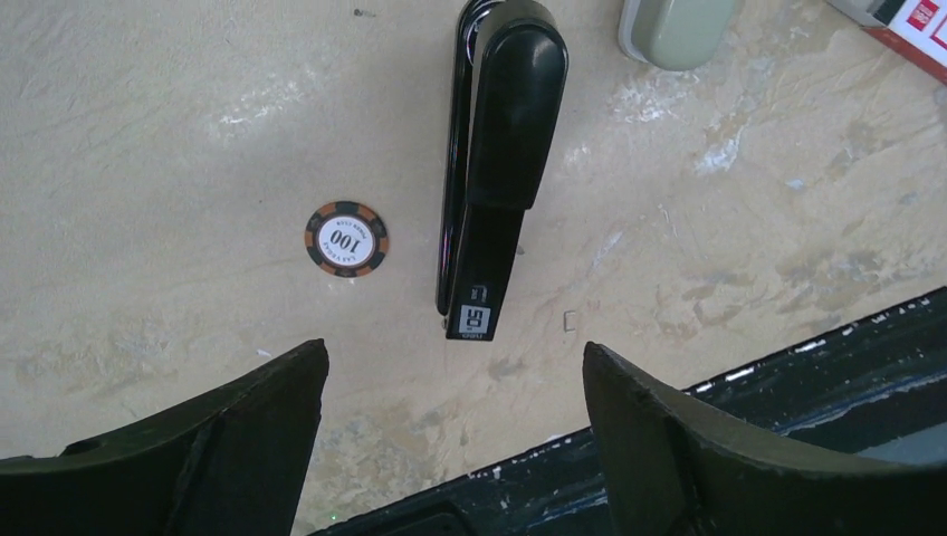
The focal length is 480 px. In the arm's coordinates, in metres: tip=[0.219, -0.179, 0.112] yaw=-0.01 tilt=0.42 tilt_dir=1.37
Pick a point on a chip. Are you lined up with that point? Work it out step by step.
Chip: at (346, 238)
Where the gripper would land: (448, 268)
Offset right in the image ≈ -0.049 m
Offset up in the image ≈ 0.001 m
Image right, in the arm's axes = (cos(yaw), sin(yaw)) = (cos(-0.01), sin(-0.01)) = (1.000, -0.010)
Image up, in the arm's axes = (-sin(yaw), cos(yaw)) = (0.010, 1.000)
Move = offset right * image right + offset up * image up = -0.049 * (1.000, -0.010) + 0.001 * (0.010, 1.000) = (-0.049, 0.001) m
Target = tip + move = (0.219, -0.179) + (-0.049, 0.001) = (0.170, -0.178) m
Distance to move = sqrt((-0.049)^2 + 0.001^2) = 0.049 m
Lined up (within 0.02 m)? 0.049 >= 0.02, so no
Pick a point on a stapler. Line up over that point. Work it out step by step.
Stapler: at (497, 168)
Where the gripper would land: (448, 268)
Offset right in the image ≈ 0.017 m
Offset up in the image ≈ 0.047 m
Image right, in the arm's axes = (cos(yaw), sin(yaw)) = (cos(-0.01), sin(-0.01)) = (1.000, -0.010)
Image up, in the arm's axes = (-sin(yaw), cos(yaw)) = (0.010, 1.000)
Move = offset right * image right + offset up * image up = 0.017 * (1.000, -0.010) + 0.047 * (0.010, 1.000) = (0.017, 0.047) m
Target = tip + move = (0.219, -0.179) + (0.017, 0.047) = (0.236, -0.132) m
Distance to move = sqrt(0.017^2 + 0.047^2) = 0.050 m
Lined up already (within 0.02 m)? 0.050 >= 0.02, so no
